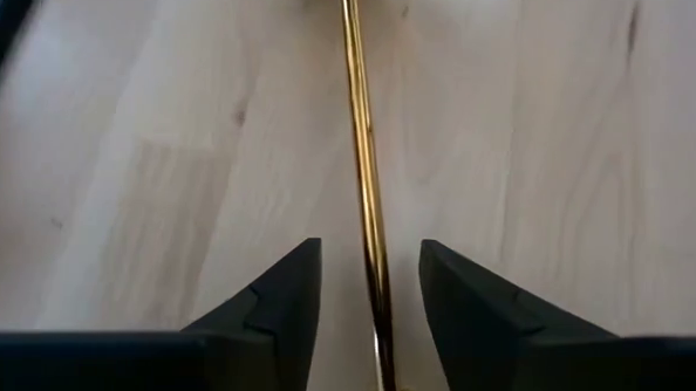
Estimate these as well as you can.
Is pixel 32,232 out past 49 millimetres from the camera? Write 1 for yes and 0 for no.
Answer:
1
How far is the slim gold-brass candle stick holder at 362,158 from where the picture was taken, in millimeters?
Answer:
129 millimetres.
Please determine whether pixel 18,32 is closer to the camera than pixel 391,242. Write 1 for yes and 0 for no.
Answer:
0
